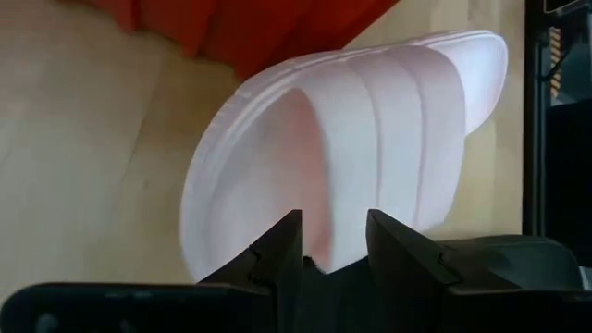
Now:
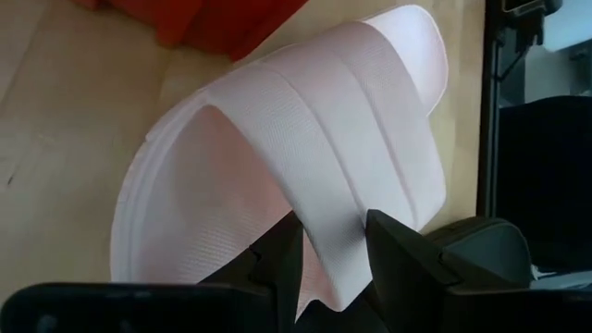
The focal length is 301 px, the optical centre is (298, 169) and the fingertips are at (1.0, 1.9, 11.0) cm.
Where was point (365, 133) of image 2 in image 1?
[408, 143]
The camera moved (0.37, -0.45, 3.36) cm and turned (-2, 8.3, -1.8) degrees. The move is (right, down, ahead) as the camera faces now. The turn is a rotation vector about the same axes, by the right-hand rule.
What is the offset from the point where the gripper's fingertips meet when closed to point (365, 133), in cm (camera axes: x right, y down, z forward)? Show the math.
In image 1: (408, 143)
Lens distortion: small
Without the rotation = (408, 143) rotated by (2, -8.3, 1.8) degrees = (362, 136)
Disparity in x = 362 - 365 = -3 px, too small to triangulate
Estimated depth ≈ 11.1 cm
Right of the camera = (x - centre x) · depth / focal length = (365 - 298) · 11.1 / 301 = 2.5 cm
Down from the camera = (y - centre y) · depth / focal length = (133 - 169) · 11.1 / 301 = -1.3 cm
Offset = (right, down, depth) - fingertips = (2.5, -1.3, 11.1) - (1.0, 1.9, 11.0) = (1.5, -3.2, 0.1) cm
Would the fingertips close on that exact spot? no
